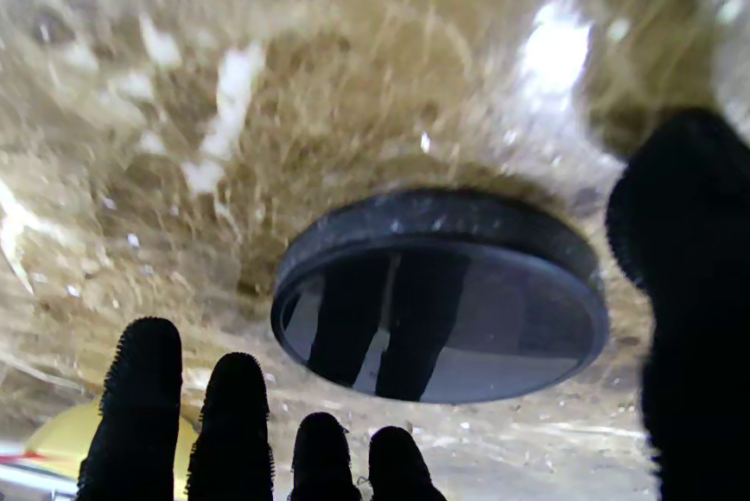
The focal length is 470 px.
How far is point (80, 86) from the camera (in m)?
0.09
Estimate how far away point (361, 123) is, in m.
0.09
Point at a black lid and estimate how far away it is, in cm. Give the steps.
Location: (439, 293)
Opposite edges: (273, 296), (604, 296)
Size in pixels = 604 - 273 = 331 px
True size ~ 7.9 cm
Depth = focal length * true size / size in pixels = 470 * 7.9 / 331 = 11.2 cm
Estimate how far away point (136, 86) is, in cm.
9.2
